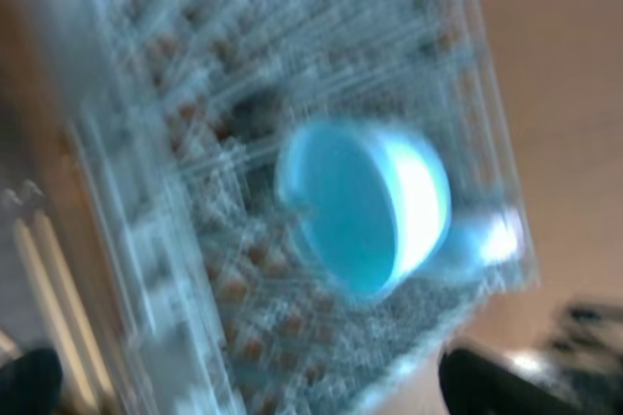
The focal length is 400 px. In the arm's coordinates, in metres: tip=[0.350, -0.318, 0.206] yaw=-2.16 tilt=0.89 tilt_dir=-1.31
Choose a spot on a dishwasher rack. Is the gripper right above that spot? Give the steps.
Dishwasher rack: pixel (193, 78)
Going straight down, the gripper lands at: (44, 316)
Error right in the image ≈ 0.092 m
Error up in the image ≈ 0.189 m
Image right, in the arm's axes = (cos(yaw), sin(yaw)) = (cos(-2.16), sin(-2.16)) = (-0.556, -0.831)
Image up, in the arm's axes = (-sin(yaw), cos(yaw)) = (0.831, -0.556)
Move = error right × image right + error up × image up = 0.092 × (-0.556, -0.831) + 0.189 × (0.831, -0.556) = (0.106, -0.182) m
New position = tip + move = (0.350, -0.318) + (0.106, -0.182) = (0.456, -0.500) m
Distance to move = √(0.106² + (-0.182)²) = 0.211 m
Lined up (within 0.02 m)? 0.211 ≥ 0.02, so no
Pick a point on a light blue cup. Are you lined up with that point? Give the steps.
Light blue cup: pixel (361, 178)
Going straight down, the gripper lands at: (44, 316)
Error right in the image ≈ 0.134 m
Error up in the image ≈ 0.084 m
Image right, in the arm's axes = (cos(yaw), sin(yaw)) = (cos(-2.16), sin(-2.16)) = (-0.556, -0.831)
Image up, in the arm's axes = (-sin(yaw), cos(yaw)) = (0.831, -0.556)
Move = error right × image right + error up × image up = 0.134 × (-0.556, -0.831) + 0.084 × (0.831, -0.556) = (-0.005, -0.158) m
New position = tip + move = (0.350, -0.318) + (-0.005, -0.158) = (0.345, -0.476) m
Distance to move = √((-0.005)² + (-0.158)²) = 0.158 m
Lined up (within 0.02 m)? 0.158 ≥ 0.02, so no
